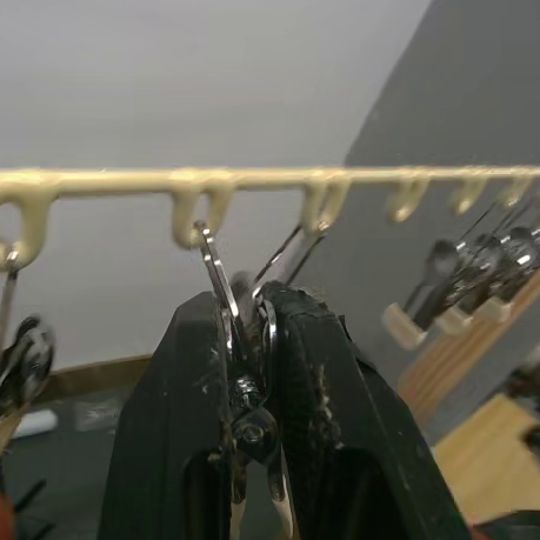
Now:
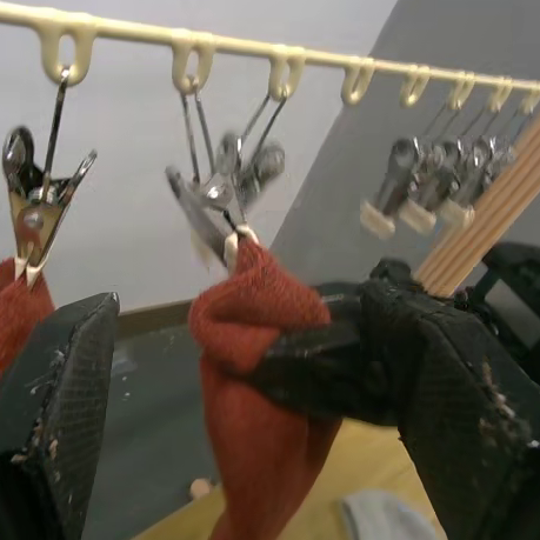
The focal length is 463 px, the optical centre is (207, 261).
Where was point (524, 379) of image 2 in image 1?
on the gripper
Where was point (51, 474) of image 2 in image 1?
on the gripper
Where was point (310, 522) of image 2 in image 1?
out of view
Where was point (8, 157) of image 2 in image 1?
moved
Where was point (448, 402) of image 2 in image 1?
on the gripper
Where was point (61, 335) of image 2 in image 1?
on the gripper
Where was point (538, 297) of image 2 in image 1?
moved
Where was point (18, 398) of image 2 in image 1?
on the gripper
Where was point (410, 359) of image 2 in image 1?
on the gripper
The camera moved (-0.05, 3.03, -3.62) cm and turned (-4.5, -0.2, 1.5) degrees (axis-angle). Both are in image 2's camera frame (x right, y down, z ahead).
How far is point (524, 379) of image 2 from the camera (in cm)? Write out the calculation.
In image 1: it moves with the camera, so can't triangulate
Estimated depth ≈ 6.5 cm
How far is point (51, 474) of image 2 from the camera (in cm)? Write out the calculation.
In image 1: it moves with the camera, so can't triangulate
Estimated depth ≈ 5.9 cm
